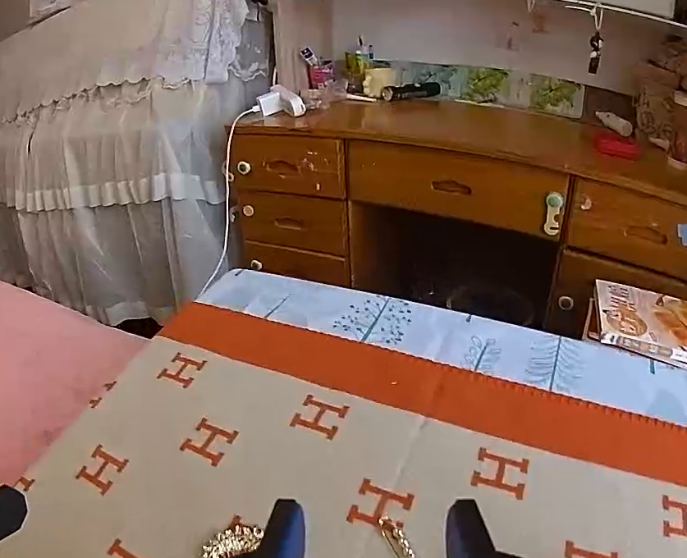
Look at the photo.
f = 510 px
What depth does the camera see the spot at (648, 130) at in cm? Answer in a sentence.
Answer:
It's roughly 110.0 centimeters from the lens.
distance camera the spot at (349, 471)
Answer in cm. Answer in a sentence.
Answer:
Its depth is about 39.8 centimeters.
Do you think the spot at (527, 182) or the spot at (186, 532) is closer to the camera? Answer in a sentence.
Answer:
The spot at (186, 532) is closer to the camera.
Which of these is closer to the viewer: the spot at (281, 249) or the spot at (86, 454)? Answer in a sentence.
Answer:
The spot at (86, 454) is closer.
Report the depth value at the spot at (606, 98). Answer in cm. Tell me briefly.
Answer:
Around 122.7 centimeters.
